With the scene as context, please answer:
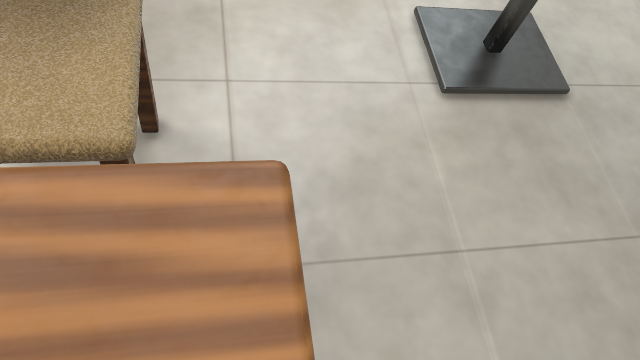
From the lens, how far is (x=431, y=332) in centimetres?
116.5

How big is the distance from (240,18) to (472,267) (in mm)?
1078

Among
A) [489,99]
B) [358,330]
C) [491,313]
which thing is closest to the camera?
[358,330]

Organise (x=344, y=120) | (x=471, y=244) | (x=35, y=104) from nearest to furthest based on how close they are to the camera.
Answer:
(x=35, y=104) → (x=471, y=244) → (x=344, y=120)

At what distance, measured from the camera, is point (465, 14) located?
5.802ft

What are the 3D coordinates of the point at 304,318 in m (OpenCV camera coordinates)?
(-0.012, 0.108, 0.367)

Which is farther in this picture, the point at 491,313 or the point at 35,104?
the point at 491,313

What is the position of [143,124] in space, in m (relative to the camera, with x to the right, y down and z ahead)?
(-0.471, -0.148, 1.255)

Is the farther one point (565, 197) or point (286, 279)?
point (565, 197)

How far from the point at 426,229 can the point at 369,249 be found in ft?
0.60

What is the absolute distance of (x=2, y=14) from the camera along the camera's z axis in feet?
2.55

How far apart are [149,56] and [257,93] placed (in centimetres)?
34.5

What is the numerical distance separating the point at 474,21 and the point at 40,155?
1.56 meters

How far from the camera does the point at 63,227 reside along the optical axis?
36.3 cm

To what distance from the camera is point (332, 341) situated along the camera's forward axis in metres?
1.11

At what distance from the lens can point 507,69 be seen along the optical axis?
5.443 feet

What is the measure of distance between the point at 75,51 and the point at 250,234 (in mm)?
570

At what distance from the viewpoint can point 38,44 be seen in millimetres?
760

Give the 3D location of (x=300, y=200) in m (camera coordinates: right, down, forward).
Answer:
(-0.053, 0.056, 1.278)

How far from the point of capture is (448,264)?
49.89 inches

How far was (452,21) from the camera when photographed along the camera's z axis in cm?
173.3

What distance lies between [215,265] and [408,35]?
1503mm
